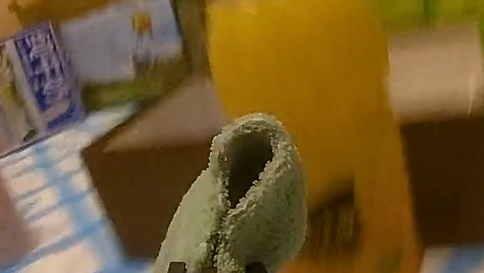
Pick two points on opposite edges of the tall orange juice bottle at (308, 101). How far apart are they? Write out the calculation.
Physical span ≈ 7.8 cm
Opposite edges: (230, 115), (387, 89)
Span in pixels = √((387 − 230)² + (115 − 89)²) = 159 px
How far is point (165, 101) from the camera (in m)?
0.591
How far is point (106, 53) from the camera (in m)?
1.072
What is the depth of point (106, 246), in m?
0.531
